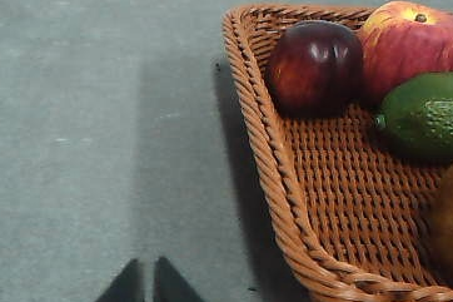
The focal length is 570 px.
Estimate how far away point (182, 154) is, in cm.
36.3
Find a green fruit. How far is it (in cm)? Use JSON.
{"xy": [438, 118], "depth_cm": 32.3}
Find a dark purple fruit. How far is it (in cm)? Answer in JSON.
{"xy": [313, 74], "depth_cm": 36.1}
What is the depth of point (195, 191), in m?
0.332
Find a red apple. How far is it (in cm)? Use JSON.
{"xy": [408, 38], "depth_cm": 36.3}
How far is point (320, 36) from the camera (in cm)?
36.6
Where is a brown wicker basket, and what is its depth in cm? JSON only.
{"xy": [347, 203], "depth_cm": 31.5}
